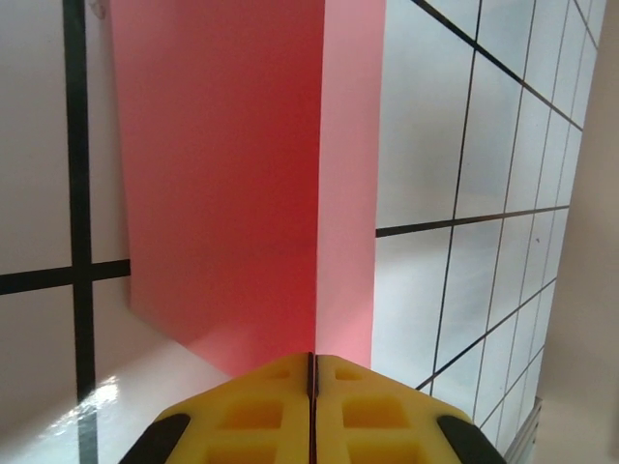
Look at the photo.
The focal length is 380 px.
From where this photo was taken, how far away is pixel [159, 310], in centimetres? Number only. 9.6
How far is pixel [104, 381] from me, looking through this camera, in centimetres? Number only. 9.0
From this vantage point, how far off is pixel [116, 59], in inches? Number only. 3.2
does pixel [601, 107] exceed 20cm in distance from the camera yes
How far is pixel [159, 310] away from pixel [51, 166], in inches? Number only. 1.6
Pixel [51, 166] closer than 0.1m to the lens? yes
